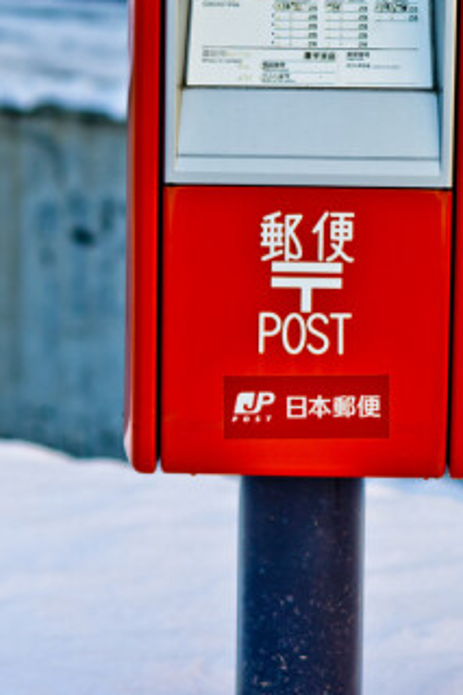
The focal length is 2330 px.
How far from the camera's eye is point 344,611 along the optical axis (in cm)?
355

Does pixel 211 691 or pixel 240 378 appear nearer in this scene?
pixel 240 378

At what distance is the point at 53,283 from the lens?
26.3 feet

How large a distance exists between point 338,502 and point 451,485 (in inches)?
148

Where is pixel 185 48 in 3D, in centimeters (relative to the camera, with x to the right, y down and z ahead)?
(-7, -43, 331)

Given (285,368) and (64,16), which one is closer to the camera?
(285,368)

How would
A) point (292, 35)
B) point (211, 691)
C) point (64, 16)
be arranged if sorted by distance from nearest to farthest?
point (292, 35) → point (211, 691) → point (64, 16)

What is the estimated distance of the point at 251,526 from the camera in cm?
354

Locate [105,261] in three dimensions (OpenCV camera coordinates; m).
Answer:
(-0.42, -0.29, 7.87)

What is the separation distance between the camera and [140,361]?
134 inches

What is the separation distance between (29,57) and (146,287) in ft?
20.8

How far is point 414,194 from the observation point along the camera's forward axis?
3.31 meters

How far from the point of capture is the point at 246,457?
11.1 ft

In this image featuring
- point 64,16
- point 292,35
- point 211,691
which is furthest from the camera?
point 64,16

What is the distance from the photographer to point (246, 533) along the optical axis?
3.55 metres

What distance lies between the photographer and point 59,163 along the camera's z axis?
26.0 feet

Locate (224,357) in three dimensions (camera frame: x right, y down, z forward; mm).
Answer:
(-9, 14, 3373)

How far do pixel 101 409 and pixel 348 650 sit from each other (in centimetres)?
448

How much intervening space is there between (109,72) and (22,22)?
2222 mm

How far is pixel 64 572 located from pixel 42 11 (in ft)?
25.1

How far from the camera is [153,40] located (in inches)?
129

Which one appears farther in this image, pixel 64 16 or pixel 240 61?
pixel 64 16

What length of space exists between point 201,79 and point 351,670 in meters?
0.95
